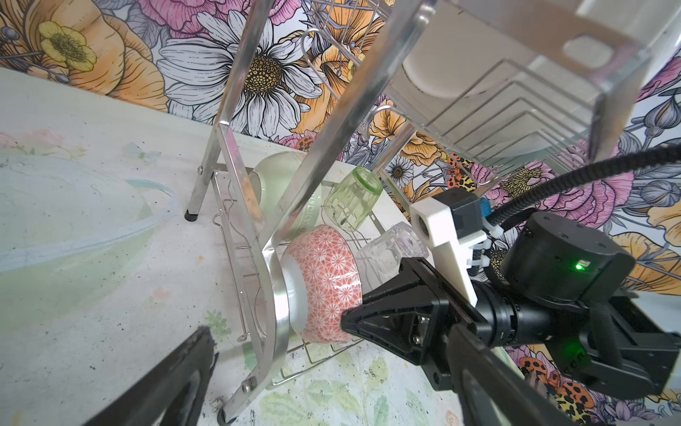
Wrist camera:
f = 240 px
Question: Turned upside down, would this picture show the green tumbler on the gripper's right?
Answer: no

Question: Sweeping right in the camera image, does the gripper travel away from or toward the green tumbler?
Answer: toward

